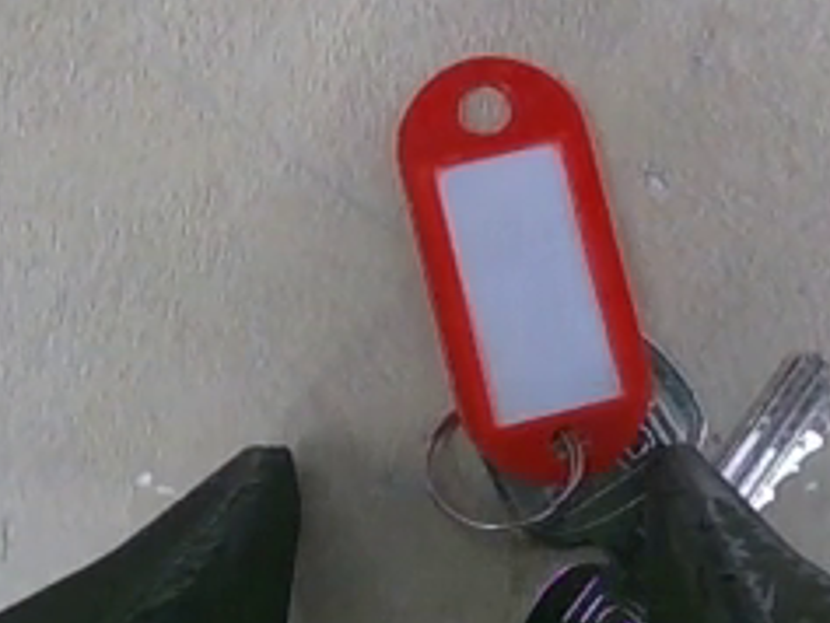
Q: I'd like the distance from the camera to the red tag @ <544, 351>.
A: around 0.153 meters
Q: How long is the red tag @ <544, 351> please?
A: around 0.044 meters
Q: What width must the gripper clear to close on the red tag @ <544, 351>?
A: around 0.022 meters
